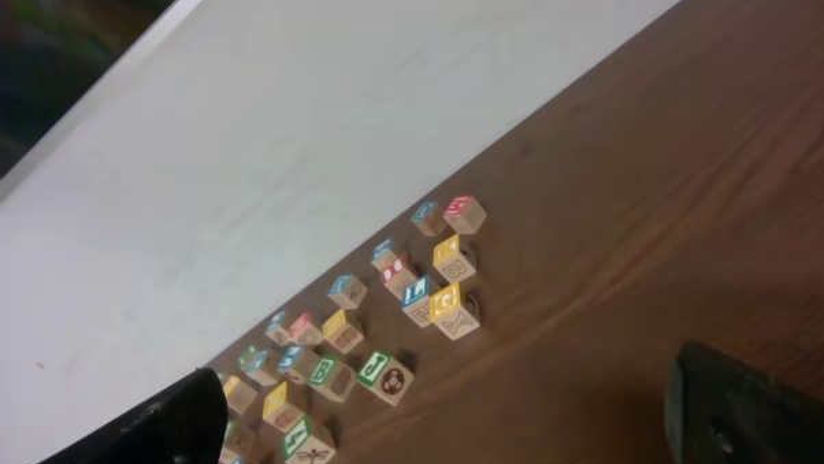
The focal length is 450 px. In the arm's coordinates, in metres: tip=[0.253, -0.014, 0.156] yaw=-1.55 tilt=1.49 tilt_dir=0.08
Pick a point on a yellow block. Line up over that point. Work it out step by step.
Yellow block: at (445, 300)
Spot straight below the gripper: below the picture
Offset right in the picture ≈ -0.084 m
Offset up in the picture ≈ 0.221 m
Picture right, in the arm's axes = (cos(yaw), sin(yaw)) = (cos(-1.55), sin(-1.55)) = (0.021, -1.000)
Picture up, in the arm's axes = (-sin(yaw), cos(yaw)) = (1.000, 0.021)
Move = offset right × picture right + offset up × picture up = -0.084 × (0.021, -1.000) + 0.221 × (1.000, 0.021) = (0.219, 0.089) m
New position = tip + move = (0.253, -0.014) + (0.219, 0.089) = (0.472, 0.075) m
Distance to move = √(0.219² + 0.089²) = 0.236 m
Already lined up (within 0.02 m)? 0.236 ≥ 0.02, so no
